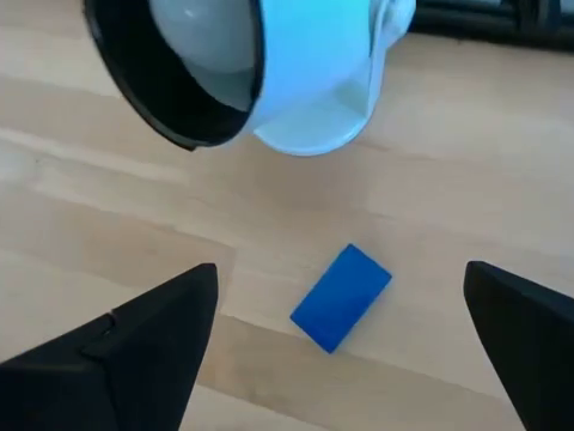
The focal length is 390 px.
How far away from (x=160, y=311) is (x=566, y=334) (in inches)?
2.99

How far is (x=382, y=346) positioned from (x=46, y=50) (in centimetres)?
37.8

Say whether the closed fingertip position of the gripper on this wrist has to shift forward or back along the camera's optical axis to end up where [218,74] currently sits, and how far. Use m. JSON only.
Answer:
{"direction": "forward", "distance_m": 0.079}

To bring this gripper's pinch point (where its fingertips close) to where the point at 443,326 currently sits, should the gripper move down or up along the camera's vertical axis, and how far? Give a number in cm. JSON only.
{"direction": "down", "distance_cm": 5.3}

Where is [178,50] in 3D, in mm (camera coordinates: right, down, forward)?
(-49, -75, 179)

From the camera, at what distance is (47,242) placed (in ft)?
1.023

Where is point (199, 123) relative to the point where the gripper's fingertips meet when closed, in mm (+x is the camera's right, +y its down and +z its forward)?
(-59, -61, 79)

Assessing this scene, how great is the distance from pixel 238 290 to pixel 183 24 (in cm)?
17.2

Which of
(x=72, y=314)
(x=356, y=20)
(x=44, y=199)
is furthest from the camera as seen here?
(x=44, y=199)

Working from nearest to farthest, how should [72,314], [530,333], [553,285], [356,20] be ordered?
[530,333] → [356,20] → [553,285] → [72,314]

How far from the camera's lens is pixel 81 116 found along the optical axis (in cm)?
33.4

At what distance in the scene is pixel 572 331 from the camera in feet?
0.218

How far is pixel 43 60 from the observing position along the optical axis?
35.6cm

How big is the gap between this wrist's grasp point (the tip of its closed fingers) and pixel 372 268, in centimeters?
14.3

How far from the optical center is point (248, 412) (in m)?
0.254

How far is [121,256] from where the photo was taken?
29.7cm

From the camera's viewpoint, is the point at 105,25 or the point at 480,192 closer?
the point at 105,25

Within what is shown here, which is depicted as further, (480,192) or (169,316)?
(480,192)

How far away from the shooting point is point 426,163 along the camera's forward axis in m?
0.270

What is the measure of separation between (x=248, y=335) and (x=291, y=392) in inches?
1.80

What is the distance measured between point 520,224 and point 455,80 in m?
0.114

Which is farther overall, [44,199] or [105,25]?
[44,199]

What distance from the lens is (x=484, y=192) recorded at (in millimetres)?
258

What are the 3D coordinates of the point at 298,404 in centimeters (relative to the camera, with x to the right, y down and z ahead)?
(0.8, 12.1, 24.9)

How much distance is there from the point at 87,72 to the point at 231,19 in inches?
9.58

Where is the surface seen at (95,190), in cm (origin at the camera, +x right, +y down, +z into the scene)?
(-15.1, -1.9, 31.4)

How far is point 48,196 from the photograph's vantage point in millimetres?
321
